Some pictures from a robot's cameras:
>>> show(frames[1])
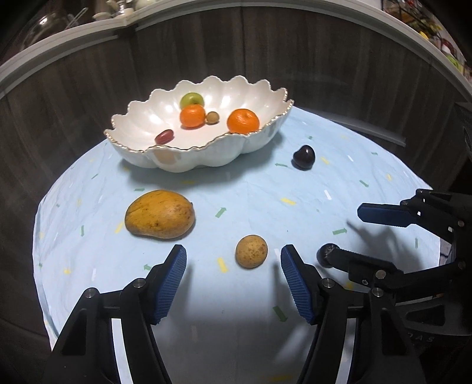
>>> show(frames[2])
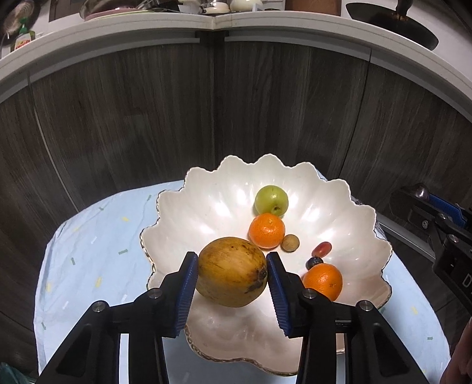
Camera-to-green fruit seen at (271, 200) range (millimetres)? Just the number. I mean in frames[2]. 258
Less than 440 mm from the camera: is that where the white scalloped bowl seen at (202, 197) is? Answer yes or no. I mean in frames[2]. Yes
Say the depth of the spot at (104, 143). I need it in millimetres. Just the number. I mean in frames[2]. 324
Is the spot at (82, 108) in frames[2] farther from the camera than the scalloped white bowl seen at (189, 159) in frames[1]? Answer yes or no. Yes
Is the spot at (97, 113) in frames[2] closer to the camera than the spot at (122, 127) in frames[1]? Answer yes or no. No
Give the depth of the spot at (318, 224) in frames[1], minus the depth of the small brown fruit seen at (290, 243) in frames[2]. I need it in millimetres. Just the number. -68
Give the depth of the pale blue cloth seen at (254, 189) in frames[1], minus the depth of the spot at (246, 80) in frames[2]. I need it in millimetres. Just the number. -225
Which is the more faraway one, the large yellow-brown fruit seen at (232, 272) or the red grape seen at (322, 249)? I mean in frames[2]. red grape
